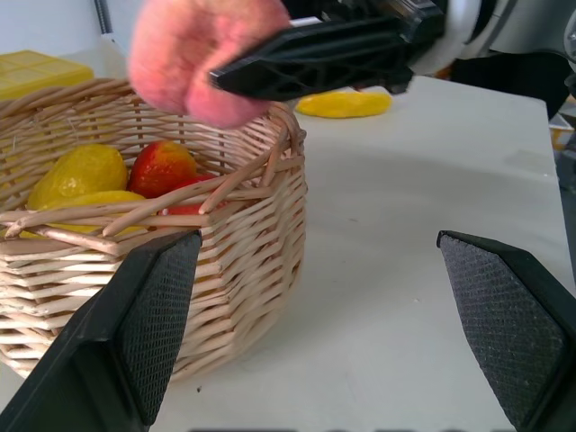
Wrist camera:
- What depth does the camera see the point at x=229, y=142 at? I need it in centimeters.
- Maybe 27.6 centimeters.
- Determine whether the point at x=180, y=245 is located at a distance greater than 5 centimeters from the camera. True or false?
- true
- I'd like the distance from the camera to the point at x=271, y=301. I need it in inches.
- About 7.7 inches from the camera.
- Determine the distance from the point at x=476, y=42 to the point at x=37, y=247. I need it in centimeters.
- Straight line: 20.2 centimeters.
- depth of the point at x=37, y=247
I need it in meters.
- The point at x=37, y=247 sits about 0.128 meters away.
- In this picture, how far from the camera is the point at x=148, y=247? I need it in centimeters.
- 8.1 centimeters.
